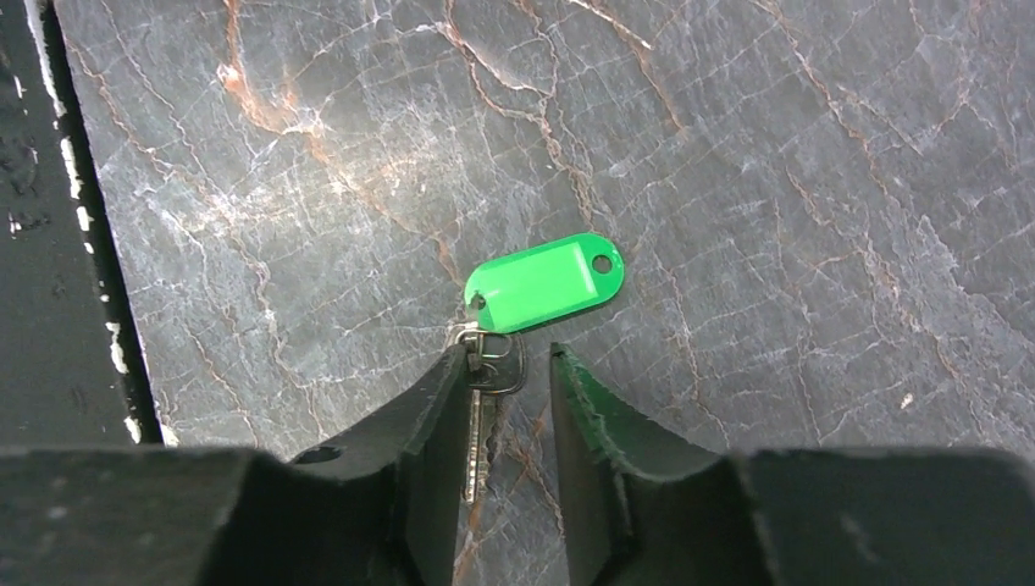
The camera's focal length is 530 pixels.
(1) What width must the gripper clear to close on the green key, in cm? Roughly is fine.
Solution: 2 cm.
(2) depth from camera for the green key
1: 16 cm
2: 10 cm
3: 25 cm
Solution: 1
